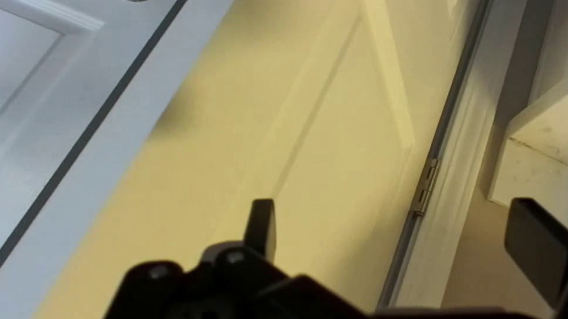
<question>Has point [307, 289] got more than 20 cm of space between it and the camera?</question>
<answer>no</answer>
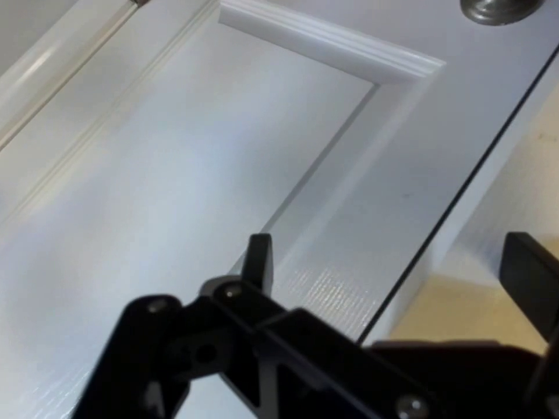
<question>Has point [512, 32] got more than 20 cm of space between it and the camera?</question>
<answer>yes</answer>
